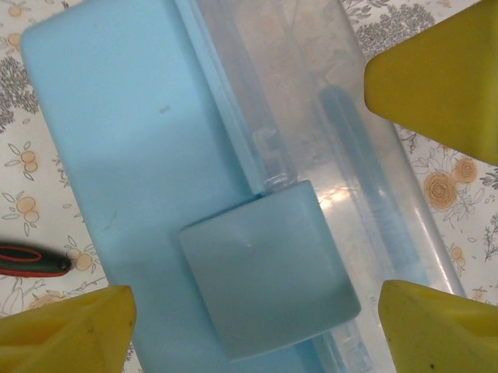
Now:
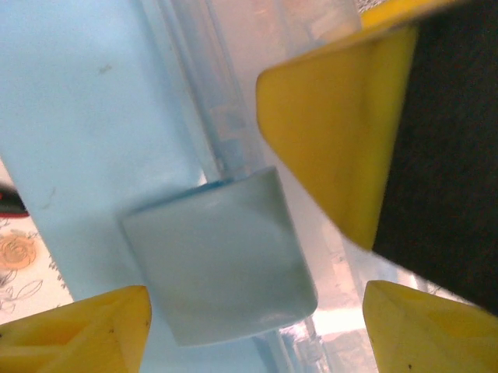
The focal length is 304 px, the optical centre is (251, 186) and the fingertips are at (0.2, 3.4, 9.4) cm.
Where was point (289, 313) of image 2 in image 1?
[332, 316]
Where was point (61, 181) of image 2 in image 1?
[121, 205]
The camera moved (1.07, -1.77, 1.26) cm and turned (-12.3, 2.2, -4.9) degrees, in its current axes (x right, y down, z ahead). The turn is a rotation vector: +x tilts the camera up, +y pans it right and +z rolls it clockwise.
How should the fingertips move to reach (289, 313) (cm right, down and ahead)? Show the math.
In image 1: (332, 316)
Lens distortion: small
Without the rotation = (332, 316) rotated by (12.3, -2.2, 4.9) degrees = (307, 249)
Parallax in y = 249 - 313 = -64 px
Pixels from centre = 249 - 186 = 63 px
Depth = (focal length × move down - pixels from centre × move ahead) / parallax = (304 × (-1.77) - 63 × 1.26) / (-64) = (-538.08 - 79.38) / (-64) = -617.46 / (-64) = 9.6 cm
Right of the camera = (x - centre x) × depth / focal length = (289 - 251) × 9.6 / 304 = 1.2 cm
Down from the camera = (y - centre y) × depth / focal length = (313 - 186) × 9.6 / 304 = 4.0 cm
From the fingertips = (right, down, depth) - fingertips = (1.2, 4.0, 9.6) - (0.2, 3.4, 9.4) = (1.0, 0.6, 0.2) cm
Between the fingers? yes
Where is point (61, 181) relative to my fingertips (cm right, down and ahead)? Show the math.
In image 1: (121, 205)
Lens distortion: small
Without the rotation = (121, 205) rotated by (12.3, -2.2, 4.9) degrees = (107, 127)
Parallax in y = 127 - 181 = -54 px
Pixels from centre = 127 - 186 = -59 px
Depth = (focal length × move down - pixels from centre × move ahead) / parallax = (304 × (-1.77) - (-59) × 1.26) / (-54) = (-538.08 - (-74.34)) / (-54) = -463.74 / (-54) = 8.6 cm
Right of the camera = (x - centre x) × depth / focal length = (61 - 251) × 8.6 / 304 = -5.4 cm
Down from the camera = (y - centre y) × depth / focal length = (181 - 186) × 8.6 / 304 = -0.1 cm
From the fingertips = (right, down, depth) - fingertips = (-5.4, -0.1, 8.6) - (0.2, 3.4, 9.4) = (-5.6, -3.5, -0.8) cm
Between the fingers? no
